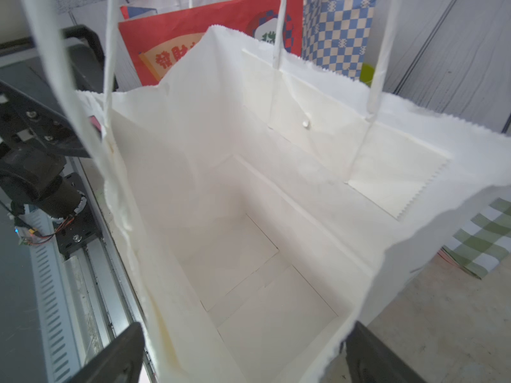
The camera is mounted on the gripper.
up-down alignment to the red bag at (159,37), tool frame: 0.13 m up
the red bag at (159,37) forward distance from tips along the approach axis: 0.22 m
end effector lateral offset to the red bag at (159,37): 0.10 m left
